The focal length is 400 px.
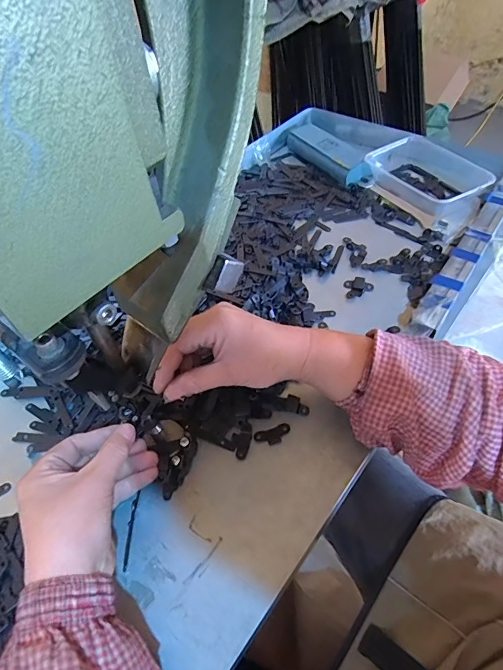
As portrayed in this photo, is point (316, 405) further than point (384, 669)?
No

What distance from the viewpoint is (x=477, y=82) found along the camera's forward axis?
86.22 inches

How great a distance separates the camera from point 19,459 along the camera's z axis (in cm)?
38.2

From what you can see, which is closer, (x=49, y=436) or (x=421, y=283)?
(x=49, y=436)

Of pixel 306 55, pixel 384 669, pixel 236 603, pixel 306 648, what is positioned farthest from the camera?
pixel 306 55

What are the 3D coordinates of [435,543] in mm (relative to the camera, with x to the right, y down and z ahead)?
(217, 246, 475)

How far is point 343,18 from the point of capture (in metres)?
1.202

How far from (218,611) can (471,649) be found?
0.300 meters

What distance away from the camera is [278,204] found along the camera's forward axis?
23.38 inches

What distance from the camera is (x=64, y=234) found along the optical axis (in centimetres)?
15.8

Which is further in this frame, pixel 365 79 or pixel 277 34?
pixel 365 79

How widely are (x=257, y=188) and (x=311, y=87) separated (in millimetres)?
1103

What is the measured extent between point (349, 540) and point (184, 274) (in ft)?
1.595

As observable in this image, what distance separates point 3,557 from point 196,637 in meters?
0.167

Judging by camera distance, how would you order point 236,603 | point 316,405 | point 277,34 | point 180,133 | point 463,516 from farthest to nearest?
point 277,34, point 463,516, point 316,405, point 236,603, point 180,133

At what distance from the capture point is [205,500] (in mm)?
347

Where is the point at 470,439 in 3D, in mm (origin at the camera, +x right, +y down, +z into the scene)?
(172, 82, 316)

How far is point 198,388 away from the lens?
330mm

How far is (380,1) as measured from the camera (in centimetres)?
124.0

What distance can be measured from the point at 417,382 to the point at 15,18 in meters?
0.319

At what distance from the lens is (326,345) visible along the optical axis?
33.4cm

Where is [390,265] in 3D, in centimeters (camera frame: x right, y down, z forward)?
(17.2, -8.7, 50.1)

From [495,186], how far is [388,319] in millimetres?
287
